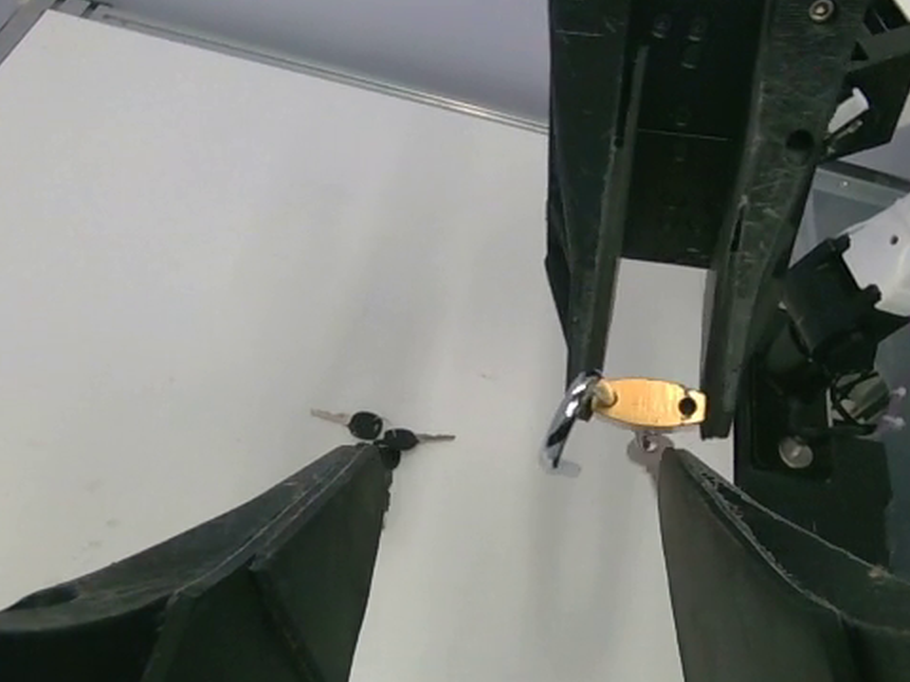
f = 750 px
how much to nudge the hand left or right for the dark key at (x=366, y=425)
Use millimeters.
left 129

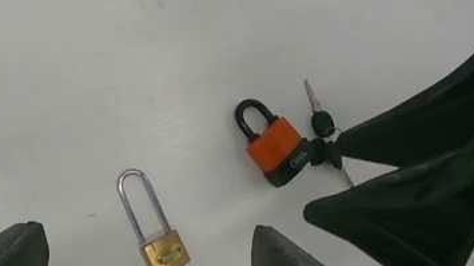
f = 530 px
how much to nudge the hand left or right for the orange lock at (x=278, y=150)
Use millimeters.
right 94

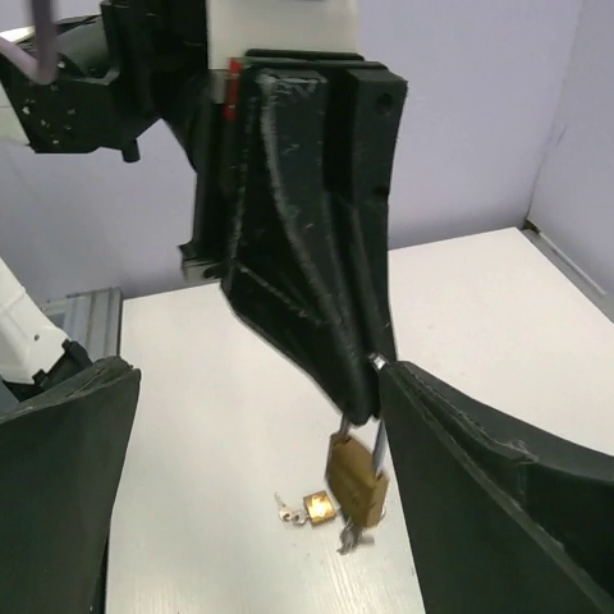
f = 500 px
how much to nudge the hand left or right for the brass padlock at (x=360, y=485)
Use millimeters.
right 38

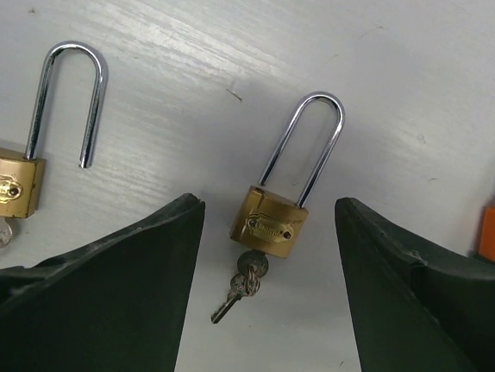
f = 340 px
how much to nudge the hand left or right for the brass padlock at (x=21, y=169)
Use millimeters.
left 104

